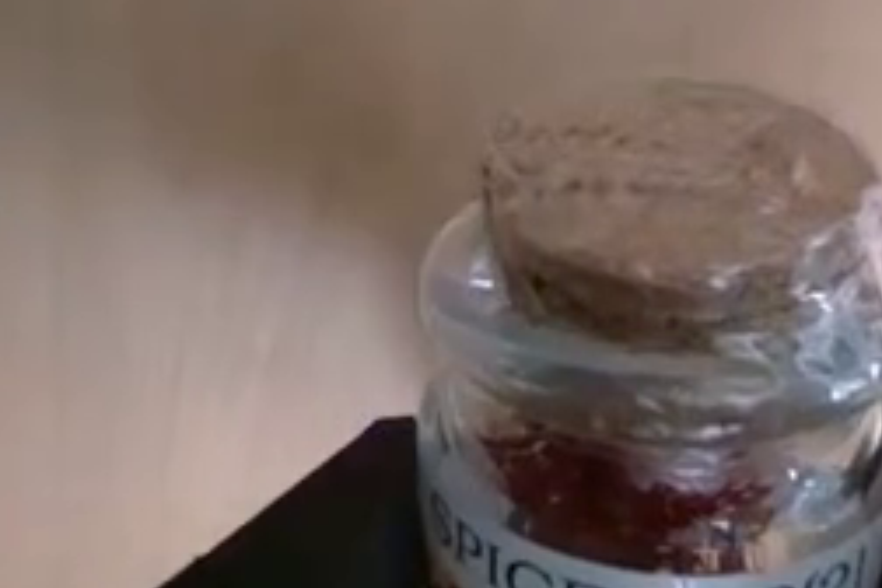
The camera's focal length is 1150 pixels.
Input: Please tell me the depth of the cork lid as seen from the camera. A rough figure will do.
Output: ~8 centimetres
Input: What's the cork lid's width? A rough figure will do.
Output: ~3 centimetres
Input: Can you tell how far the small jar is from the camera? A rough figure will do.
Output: ~8 centimetres
